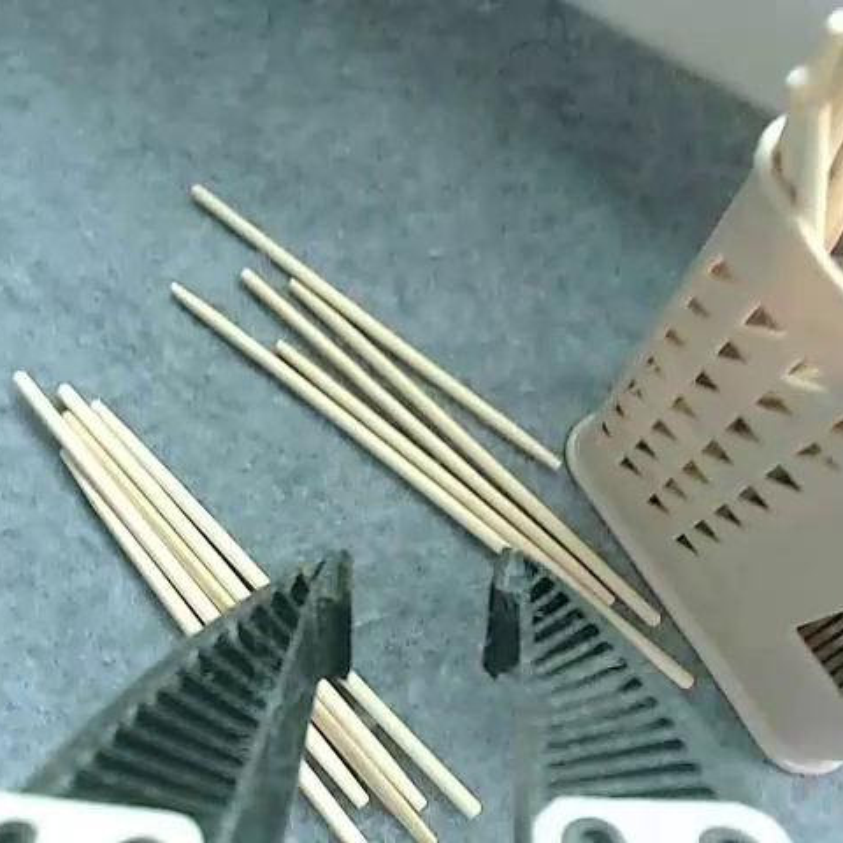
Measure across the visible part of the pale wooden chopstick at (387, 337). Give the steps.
Physical size ≈ 19.3 cm
Edge pixels: (192, 189), (558, 467)
Apparent size = √((558 − 192)² + (467 − 189)²) = 460 px
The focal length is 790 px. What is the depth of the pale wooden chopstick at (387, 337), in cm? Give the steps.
Distance = focal length × physical size / apparent size = 790 × 19.3 / 460 = 33.1 cm
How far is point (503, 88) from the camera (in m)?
0.392
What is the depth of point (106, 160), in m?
0.347
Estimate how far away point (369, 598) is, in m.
0.274
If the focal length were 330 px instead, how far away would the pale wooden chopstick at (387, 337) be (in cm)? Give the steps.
Distance = focal length × physical size / apparent size = 330 × 19.3 / 460 = 13.8 cm
